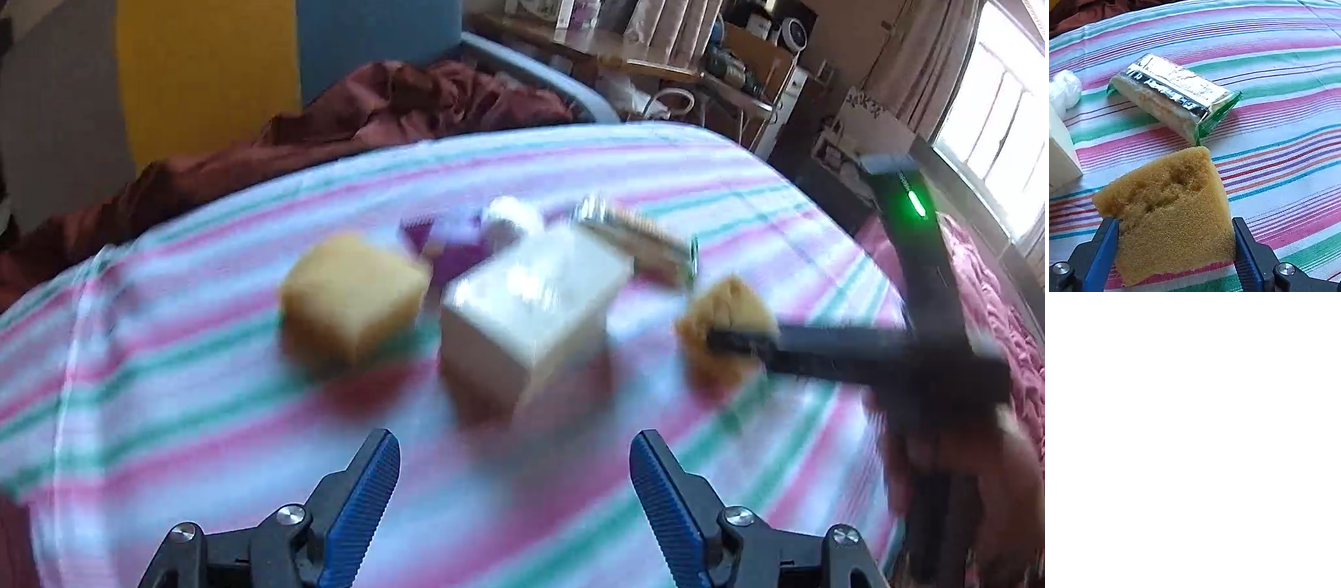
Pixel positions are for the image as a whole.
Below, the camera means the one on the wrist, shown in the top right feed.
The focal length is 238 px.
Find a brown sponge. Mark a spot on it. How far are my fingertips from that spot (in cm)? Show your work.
Where the fingertips would meet: pixel (1173, 224), depth ≈ 12.9 cm
Brown sponge: pixel (1174, 206), depth ≈ 11.0 cm
Forward = object depth - fingertip depth = 11.0 - 12.9 = -1.9 cm
Right of the fingertips ≈ 0.0 cm
Down from the fingertips ≈ -1.4 cm
Distance = √(forward² + right² + down²) = √((-1.9)² + 0.0² + (-1.4)²) = 2.4 cm
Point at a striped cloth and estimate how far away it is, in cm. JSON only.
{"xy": [1329, 129], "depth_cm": 16.1}
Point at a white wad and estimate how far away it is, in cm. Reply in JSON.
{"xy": [1063, 90], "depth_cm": 18.2}
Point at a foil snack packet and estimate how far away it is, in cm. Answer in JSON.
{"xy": [1177, 94], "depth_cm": 17.2}
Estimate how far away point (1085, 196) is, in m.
0.161
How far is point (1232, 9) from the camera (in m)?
0.269
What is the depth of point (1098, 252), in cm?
8.7
